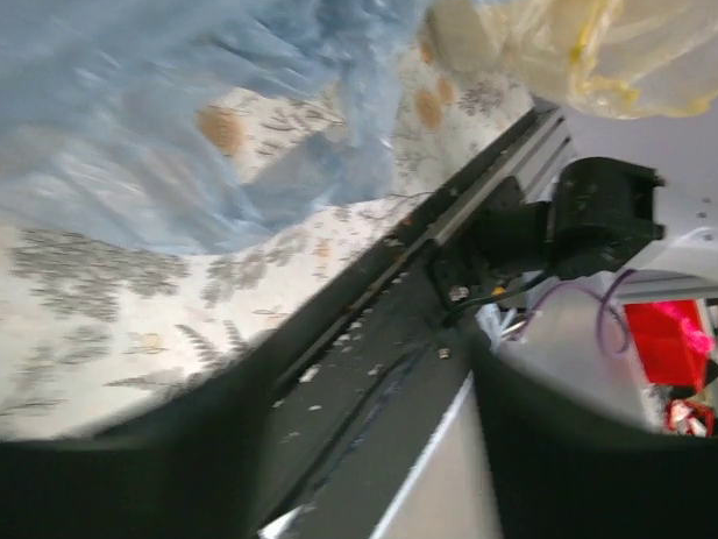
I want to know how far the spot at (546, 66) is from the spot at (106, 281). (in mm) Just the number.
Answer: 386
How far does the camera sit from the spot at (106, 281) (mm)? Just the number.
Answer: 240
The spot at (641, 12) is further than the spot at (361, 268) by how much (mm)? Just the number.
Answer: 89
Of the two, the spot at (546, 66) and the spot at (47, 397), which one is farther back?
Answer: spot at (546, 66)
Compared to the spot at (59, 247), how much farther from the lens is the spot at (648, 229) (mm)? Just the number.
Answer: 131
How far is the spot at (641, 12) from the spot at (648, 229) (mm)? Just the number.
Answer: 238
